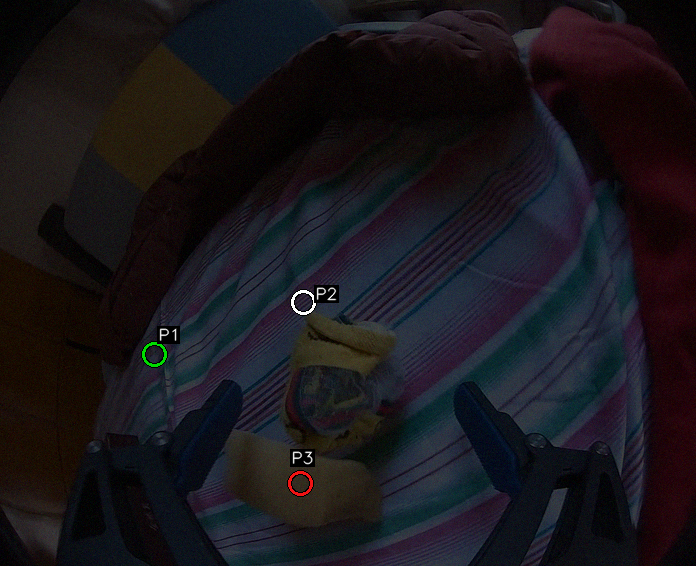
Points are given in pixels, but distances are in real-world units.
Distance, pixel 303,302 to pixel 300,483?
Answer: 12.2 centimeters.
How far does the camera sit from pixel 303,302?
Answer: 18.5 centimeters.
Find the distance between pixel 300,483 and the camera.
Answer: 8.9 centimeters.
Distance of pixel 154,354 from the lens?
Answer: 29.5 centimeters.
